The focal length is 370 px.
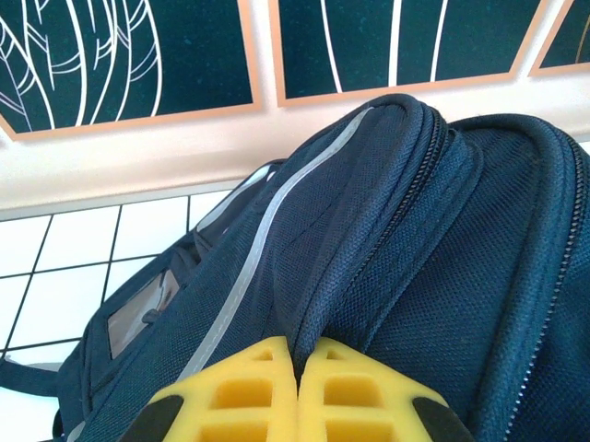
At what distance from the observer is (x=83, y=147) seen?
49.1cm

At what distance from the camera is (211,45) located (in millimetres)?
413

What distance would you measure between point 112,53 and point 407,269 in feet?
1.437

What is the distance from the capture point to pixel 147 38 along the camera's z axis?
0.398 metres

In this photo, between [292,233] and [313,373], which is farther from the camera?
[292,233]

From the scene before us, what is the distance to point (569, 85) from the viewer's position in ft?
1.702

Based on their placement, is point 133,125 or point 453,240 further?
point 133,125

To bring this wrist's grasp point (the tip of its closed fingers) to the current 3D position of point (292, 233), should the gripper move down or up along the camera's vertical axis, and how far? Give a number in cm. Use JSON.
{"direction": "up", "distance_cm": 3.1}

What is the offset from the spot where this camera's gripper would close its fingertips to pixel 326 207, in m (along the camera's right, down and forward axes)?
(0.009, -0.039, 0.022)

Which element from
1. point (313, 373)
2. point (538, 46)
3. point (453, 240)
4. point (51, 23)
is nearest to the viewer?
point (313, 373)

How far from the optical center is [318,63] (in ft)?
1.469

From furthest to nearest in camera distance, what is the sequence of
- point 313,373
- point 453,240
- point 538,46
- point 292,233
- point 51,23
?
1. point 538,46
2. point 51,23
3. point 292,233
4. point 453,240
5. point 313,373

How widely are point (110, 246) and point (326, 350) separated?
18.76 inches

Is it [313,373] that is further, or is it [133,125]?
[133,125]

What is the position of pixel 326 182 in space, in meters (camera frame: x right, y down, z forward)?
(0.011, -0.014, 0.122)

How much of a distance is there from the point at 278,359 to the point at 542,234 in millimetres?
69

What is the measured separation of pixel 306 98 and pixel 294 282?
41.5 centimetres

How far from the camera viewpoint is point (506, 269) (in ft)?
0.288

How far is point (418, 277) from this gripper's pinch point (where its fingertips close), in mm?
37

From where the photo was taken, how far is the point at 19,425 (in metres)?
0.355

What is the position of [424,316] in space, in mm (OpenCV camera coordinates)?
(33, 23, 90)

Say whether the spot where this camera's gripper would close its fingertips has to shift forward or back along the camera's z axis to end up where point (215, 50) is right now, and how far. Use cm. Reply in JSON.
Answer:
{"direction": "forward", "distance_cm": 32.5}

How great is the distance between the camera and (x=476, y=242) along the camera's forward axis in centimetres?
9.4

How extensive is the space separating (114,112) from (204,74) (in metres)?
0.127

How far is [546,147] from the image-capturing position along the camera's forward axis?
0.324 feet

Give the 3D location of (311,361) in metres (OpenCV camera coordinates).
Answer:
(0.004, 0.029, 0.077)

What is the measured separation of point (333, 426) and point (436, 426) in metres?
0.016
